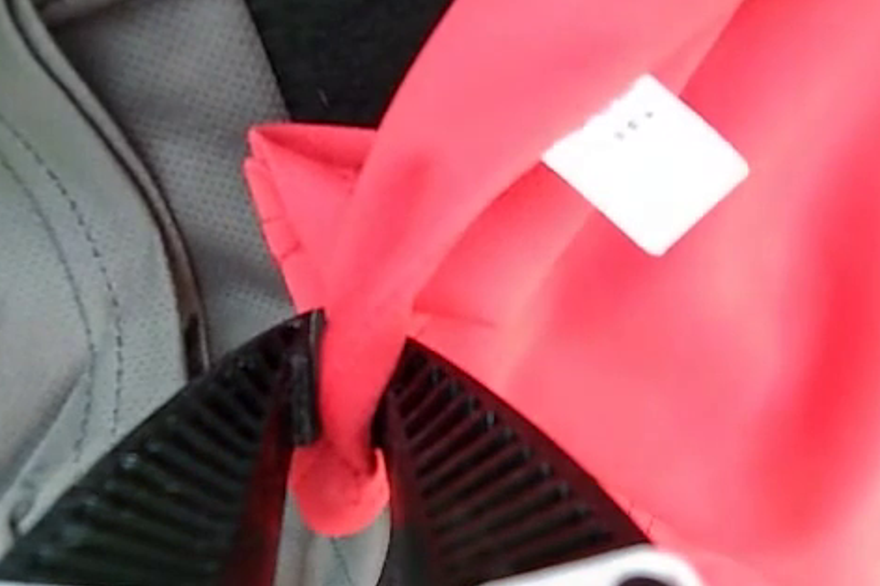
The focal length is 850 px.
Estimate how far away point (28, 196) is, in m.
0.136
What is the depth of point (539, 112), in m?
0.125
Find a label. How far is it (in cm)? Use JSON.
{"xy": [660, 174], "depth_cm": 13.8}
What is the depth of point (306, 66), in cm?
13.9
